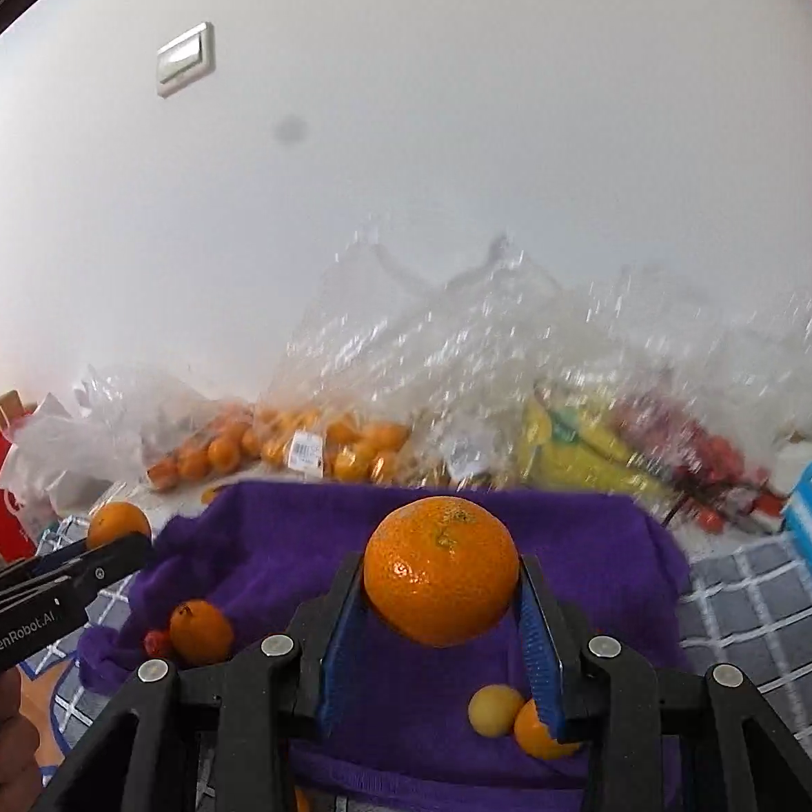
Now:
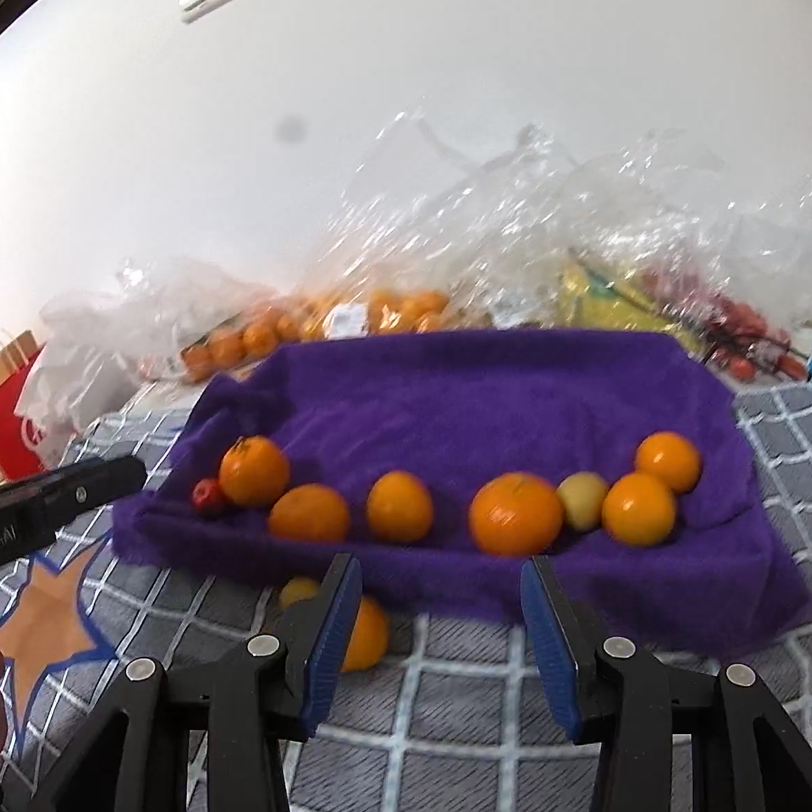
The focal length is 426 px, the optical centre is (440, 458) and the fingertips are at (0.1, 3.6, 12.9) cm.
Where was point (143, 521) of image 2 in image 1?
[103, 667]
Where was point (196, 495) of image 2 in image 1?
[146, 645]
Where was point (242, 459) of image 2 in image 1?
[188, 624]
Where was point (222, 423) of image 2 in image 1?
[175, 569]
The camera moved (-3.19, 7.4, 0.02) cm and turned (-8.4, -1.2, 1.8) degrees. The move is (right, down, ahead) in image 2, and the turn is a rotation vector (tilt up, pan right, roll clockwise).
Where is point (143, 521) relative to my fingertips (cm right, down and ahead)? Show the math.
In image 1: (103, 667)
Lens distortion: too large to triangulate
Depth ≈ 20.2 cm
Right of the camera ≈ -17.3 cm
Down from the camera ≈ 3.7 cm
From the fingertips = (right, down, depth) - fingertips = (-17.3, 3.7, 20.2) - (0.1, 3.6, 12.9) = (-17.4, 0.1, 7.3) cm
Is that point where the fingertips would close? no
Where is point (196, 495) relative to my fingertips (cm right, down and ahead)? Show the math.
In image 1: (146, 645)
Lens distortion: too large to triangulate
Depth ≈ 23.2 cm
Right of the camera ≈ -15.2 cm
Down from the camera ≈ 2.3 cm
From the fingertips = (right, down, depth) - fingertips = (-15.2, 2.3, 23.2) - (0.1, 3.6, 12.9) = (-15.3, -1.3, 10.3) cm
Is that point where the fingertips would close? no
